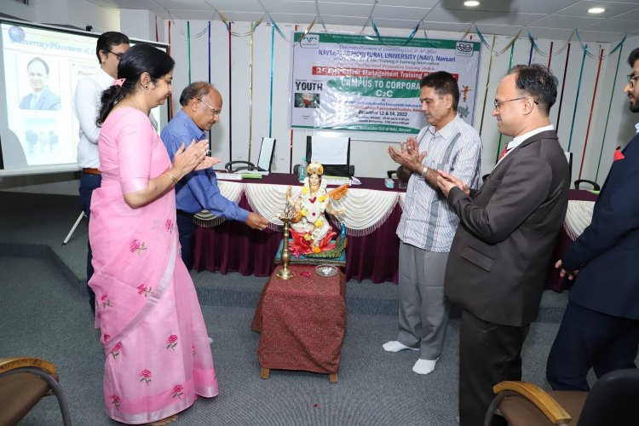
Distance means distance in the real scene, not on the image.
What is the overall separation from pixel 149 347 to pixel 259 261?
1.62 meters

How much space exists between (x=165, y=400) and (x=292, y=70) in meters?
4.24

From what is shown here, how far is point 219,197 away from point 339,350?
37.7 inches

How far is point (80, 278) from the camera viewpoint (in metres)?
2.91

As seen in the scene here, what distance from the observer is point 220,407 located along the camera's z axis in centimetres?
188

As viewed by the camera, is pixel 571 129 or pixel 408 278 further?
pixel 571 129

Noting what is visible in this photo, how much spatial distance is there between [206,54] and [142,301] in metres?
4.29

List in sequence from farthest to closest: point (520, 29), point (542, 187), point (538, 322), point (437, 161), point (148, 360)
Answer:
point (520, 29)
point (538, 322)
point (437, 161)
point (148, 360)
point (542, 187)

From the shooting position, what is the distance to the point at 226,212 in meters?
2.06

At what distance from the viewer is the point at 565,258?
158 cm

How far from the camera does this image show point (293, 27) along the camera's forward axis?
5.01m

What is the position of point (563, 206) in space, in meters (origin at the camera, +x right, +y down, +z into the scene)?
(0.81, -0.02, 1.39)

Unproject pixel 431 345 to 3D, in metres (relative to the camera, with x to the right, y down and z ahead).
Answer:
(0.59, 0.70, 2.23)

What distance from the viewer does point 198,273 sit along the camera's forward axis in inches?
126

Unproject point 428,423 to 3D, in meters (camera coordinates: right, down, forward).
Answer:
(0.48, 0.92, 1.84)

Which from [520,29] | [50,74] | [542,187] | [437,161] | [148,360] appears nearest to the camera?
[542,187]

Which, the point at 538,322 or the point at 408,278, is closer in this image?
the point at 408,278

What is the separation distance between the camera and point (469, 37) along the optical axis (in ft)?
16.4

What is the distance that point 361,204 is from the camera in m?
3.05

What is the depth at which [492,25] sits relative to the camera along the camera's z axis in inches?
183

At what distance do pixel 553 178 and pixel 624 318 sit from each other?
57cm

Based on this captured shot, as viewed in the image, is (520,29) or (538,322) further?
(520,29)

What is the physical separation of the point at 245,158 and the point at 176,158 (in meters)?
3.96
